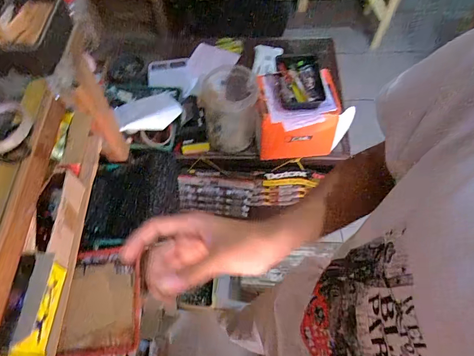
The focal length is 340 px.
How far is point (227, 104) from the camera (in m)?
0.863
